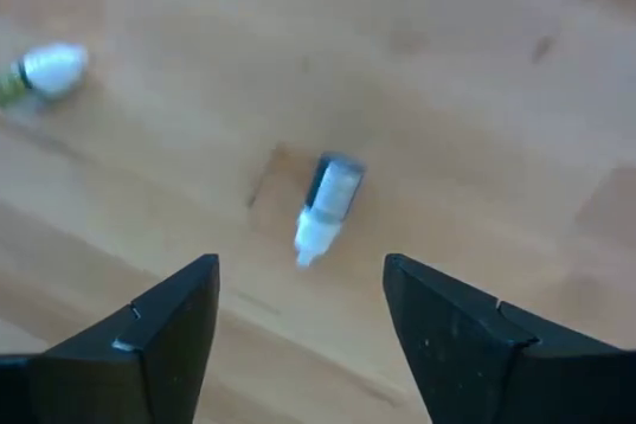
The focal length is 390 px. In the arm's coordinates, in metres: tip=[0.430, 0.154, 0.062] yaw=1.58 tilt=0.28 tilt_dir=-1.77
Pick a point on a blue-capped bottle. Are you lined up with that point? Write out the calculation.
Blue-capped bottle: at (325, 205)
Going straight down, the gripper lands at: (334, 219)
Error right in the picture: about -0.004 m
Error up in the picture: about 0.006 m
Picture right, in the arm's axes = (cos(yaw), sin(yaw)) = (cos(1.58), sin(1.58)) = (-0.009, 1.000)
Picture up, in the arm's axes = (-sin(yaw), cos(yaw)) = (-1.000, -0.009)
Move = error right * picture right + error up * picture up = -0.004 * (-0.009, 1.000) + 0.006 * (-1.000, -0.009) = (-0.006, -0.004) m
Goal = tip + move = (0.430, 0.154) + (-0.006, -0.004) = (0.424, 0.150) m
Length of the move = sqrt((-0.006)^2 + (-0.004)^2) = 0.007 m
Lined up (within 0.02 m)? 0.007 < 0.02, so yes
